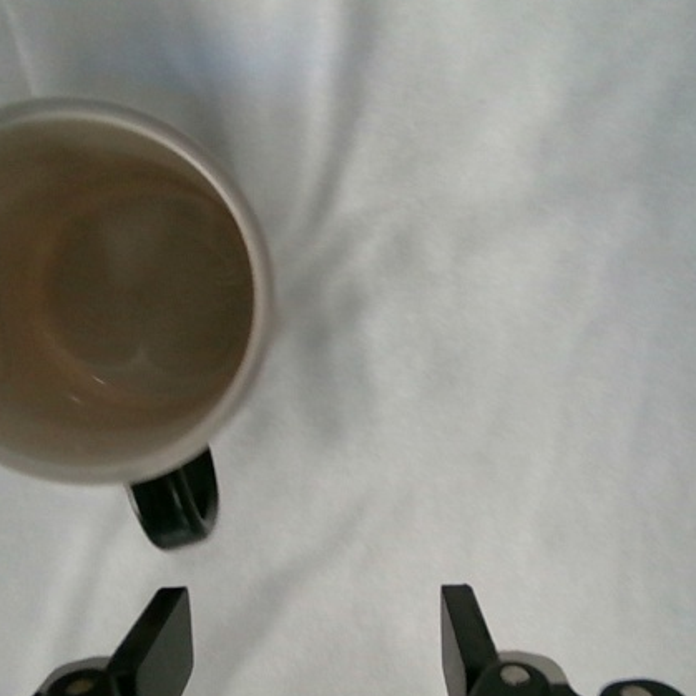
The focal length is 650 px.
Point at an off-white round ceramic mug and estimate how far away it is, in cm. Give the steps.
Position in the image: (75, 291)
Edges: (28, 475), (114, 116)
Size in the image = √((114 - 28)² + (475 - 116)²) = 369 px
Real size ≈ 11.9 cm
Distance = focal length · real size / size in the image = 650 · 11.9 / 369 = 21.0 cm
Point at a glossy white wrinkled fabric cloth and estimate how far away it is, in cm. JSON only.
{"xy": [570, 309], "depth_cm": 26.0}
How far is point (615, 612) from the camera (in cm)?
28.1
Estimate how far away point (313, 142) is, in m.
0.234
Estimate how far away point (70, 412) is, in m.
0.219
